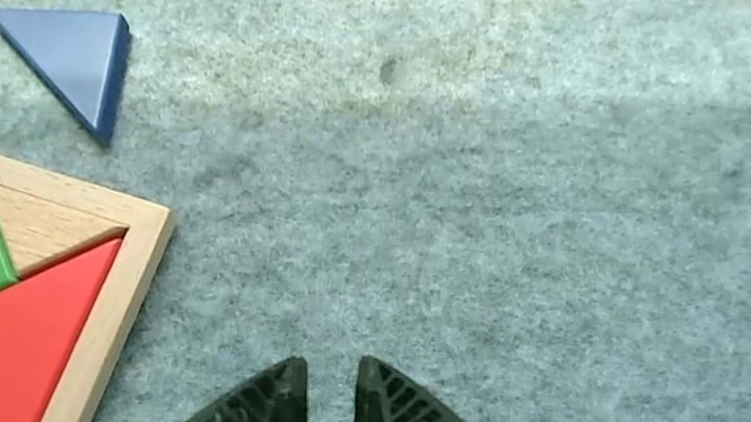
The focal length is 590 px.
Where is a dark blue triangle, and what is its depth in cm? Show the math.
Position in the image: (74, 49)
Edge pixels: (42, 81), (116, 13)
Span in pixels = sqrt((116 - 42)^2 + (81 - 13)^2) = 100 px
True span ≈ 3.3 cm
Depth = focal length * true span / span in pixels = 590 * 3.3 / 100 = 19.5 cm
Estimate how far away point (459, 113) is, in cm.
20.0
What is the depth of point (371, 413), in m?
0.118
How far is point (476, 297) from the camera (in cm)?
18.0
